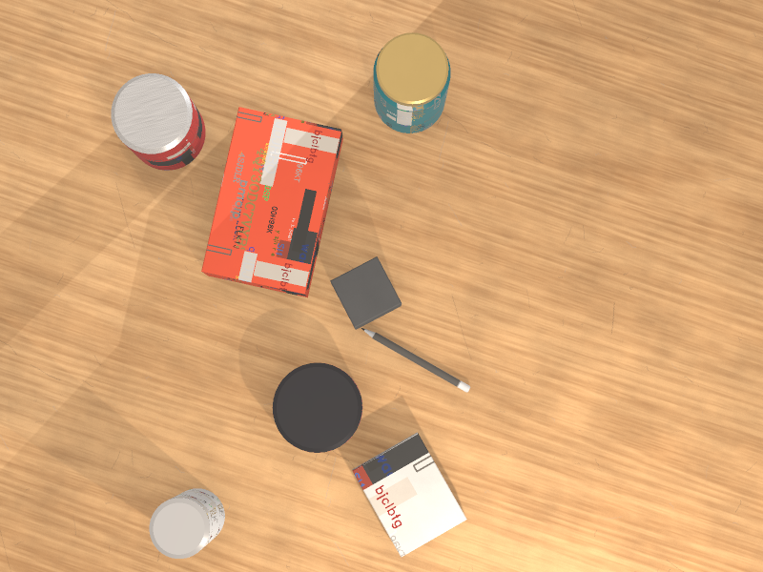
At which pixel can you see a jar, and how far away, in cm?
[410, 82], 131.5 cm

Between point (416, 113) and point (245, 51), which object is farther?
point (245, 51)

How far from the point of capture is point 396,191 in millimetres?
1451

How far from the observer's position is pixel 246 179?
4.574 ft

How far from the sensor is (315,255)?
1.42 m

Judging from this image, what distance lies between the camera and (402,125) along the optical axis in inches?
55.48

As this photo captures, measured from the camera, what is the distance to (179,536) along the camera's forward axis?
129.5 cm

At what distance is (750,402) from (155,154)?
0.61 meters

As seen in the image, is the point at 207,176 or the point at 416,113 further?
the point at 207,176

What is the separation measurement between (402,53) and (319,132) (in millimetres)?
127

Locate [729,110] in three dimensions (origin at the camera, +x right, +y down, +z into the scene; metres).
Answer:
(0.341, -0.173, 1.457)

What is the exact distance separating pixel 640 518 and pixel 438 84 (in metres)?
0.46

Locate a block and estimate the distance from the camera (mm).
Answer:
[366, 293], 1394 mm

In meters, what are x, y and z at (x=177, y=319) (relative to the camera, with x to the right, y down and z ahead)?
(-0.198, 0.033, 1.442)

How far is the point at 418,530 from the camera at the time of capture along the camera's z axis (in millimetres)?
1401

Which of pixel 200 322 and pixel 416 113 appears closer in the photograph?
pixel 416 113

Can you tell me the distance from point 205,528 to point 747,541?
0.52 meters

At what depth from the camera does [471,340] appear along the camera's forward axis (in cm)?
144.1

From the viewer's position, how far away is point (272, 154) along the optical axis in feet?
4.58
